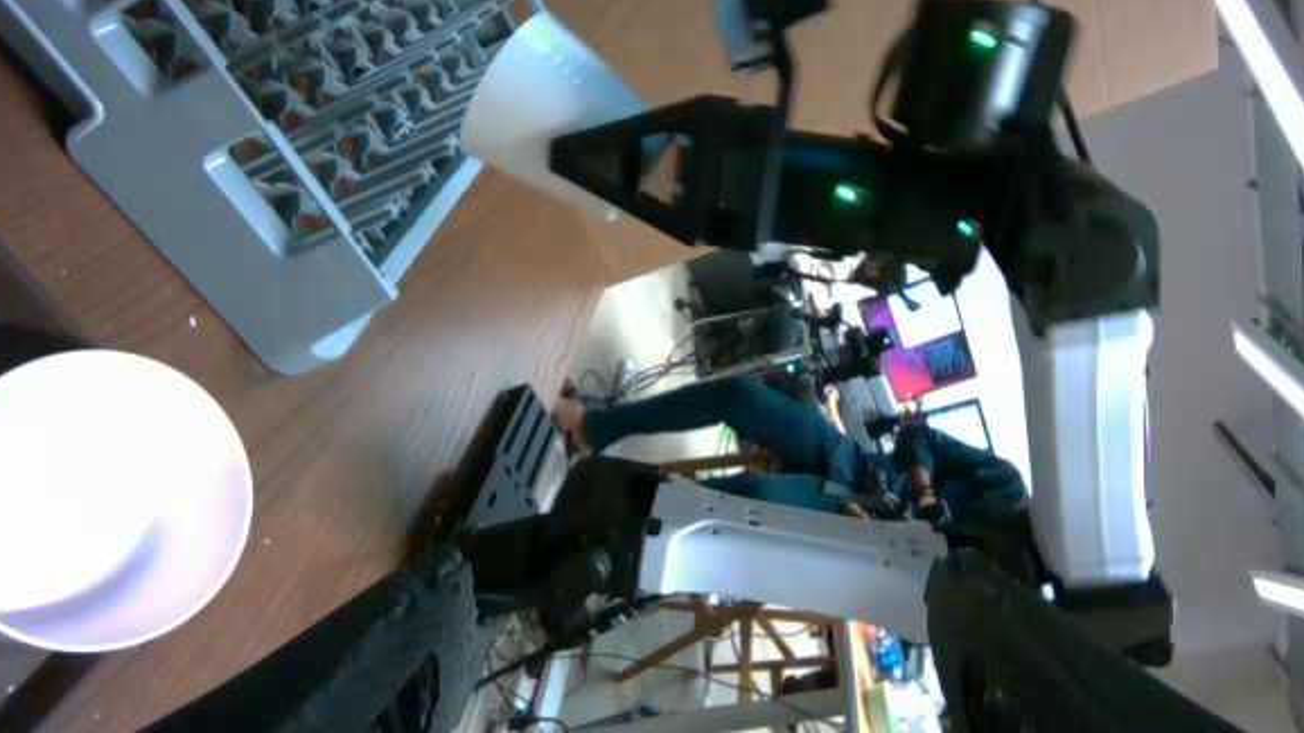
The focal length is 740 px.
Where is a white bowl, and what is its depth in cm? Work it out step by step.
Position in the image: (111, 461)
Edge pixels: (112, 352), (112, 648)
Apparent size = 648 − 352 = 296 px
Actual size ≈ 11.9 cm
Depth = focal length × actual size ÷ apparent size = 740 × 11.9 ÷ 296 = 29.8 cm
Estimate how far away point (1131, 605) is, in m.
0.415
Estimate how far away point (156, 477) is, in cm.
33.9
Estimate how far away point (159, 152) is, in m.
0.360
